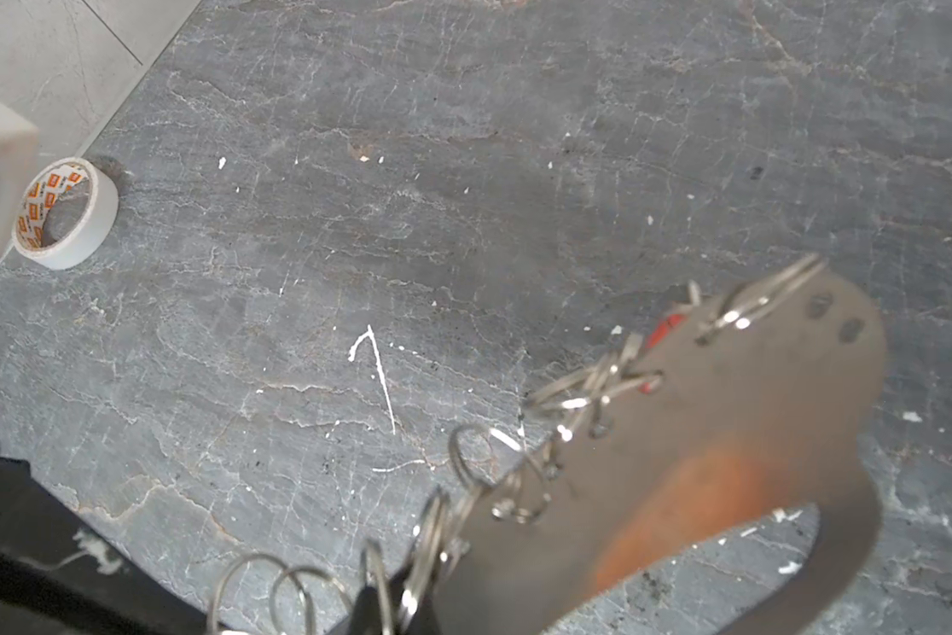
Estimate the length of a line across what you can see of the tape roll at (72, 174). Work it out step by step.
Physical size ≈ 9.1 cm
Edges: (41, 264), (90, 165)
Size in pixels = √((90 − 41)² + (264 − 165)²) = 110 px
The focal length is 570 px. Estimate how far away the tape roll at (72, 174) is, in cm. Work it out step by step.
Depth = focal length × physical size / size in pixels = 570 × 9.1 / 110 = 47.2 cm
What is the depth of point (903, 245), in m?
0.305
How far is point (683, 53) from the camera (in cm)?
38.4
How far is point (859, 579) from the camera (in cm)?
26.3
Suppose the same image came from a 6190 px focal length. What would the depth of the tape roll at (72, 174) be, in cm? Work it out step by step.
Depth = focal length × physical size / size in pixels = 6190 × 9.1 / 110 = 512.1 cm
